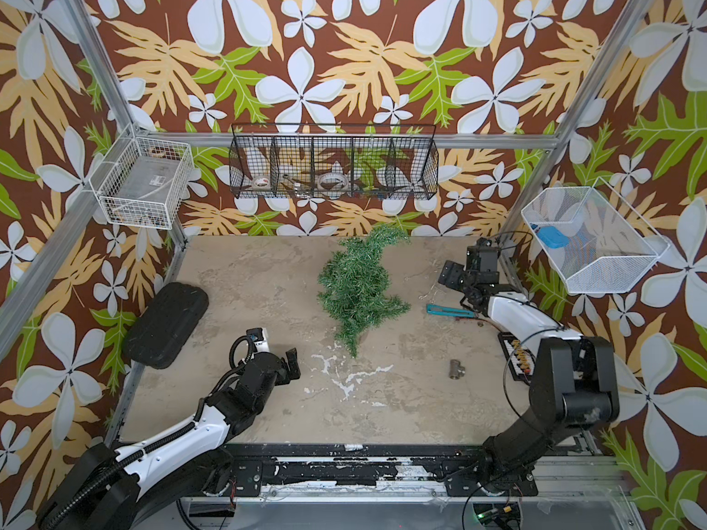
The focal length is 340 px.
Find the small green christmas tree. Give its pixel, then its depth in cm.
(355, 281), 70.1 cm
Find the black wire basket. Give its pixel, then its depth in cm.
(275, 161), 98.4 cm
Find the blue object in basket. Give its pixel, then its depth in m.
(551, 235), 0.877 m
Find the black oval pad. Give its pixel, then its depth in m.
(155, 338), 0.909 m
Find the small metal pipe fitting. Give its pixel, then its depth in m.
(456, 370), 0.901 m
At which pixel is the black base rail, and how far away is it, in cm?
(466, 470), 76.5 cm
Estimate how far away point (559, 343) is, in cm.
48.7
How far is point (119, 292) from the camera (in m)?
0.899
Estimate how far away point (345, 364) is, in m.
0.933
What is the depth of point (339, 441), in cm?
81.6
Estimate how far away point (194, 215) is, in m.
1.201
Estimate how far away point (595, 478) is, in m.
0.772
